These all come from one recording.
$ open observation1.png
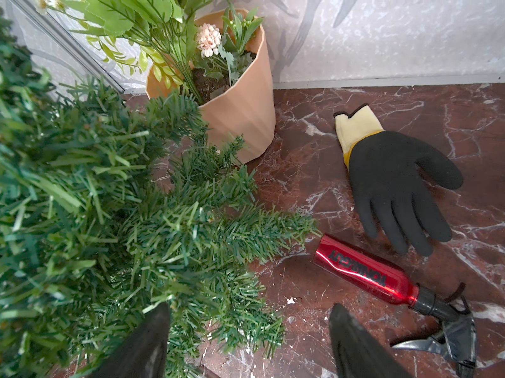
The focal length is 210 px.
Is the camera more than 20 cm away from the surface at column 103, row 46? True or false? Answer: True
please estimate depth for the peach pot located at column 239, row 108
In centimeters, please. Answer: 30.2 cm
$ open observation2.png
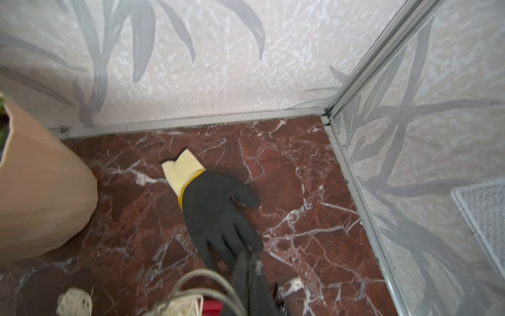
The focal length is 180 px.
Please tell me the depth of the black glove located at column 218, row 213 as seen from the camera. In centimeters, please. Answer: 31.5 cm
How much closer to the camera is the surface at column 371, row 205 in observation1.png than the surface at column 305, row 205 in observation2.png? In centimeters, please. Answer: 5.6 cm
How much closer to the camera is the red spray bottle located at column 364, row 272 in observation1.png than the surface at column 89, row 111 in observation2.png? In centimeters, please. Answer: 9.2 cm
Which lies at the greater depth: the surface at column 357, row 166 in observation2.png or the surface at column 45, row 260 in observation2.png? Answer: The surface at column 357, row 166 in observation2.png
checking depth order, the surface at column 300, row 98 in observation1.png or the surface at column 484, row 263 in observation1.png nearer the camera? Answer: The surface at column 484, row 263 in observation1.png
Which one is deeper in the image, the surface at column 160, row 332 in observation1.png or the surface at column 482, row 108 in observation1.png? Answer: The surface at column 482, row 108 in observation1.png
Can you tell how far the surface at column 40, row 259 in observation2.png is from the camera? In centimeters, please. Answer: 28.3 cm
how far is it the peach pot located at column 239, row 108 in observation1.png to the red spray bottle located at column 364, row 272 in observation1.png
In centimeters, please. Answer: 26.2 cm
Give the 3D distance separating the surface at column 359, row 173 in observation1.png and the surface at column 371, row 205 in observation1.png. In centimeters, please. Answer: 4.8 cm
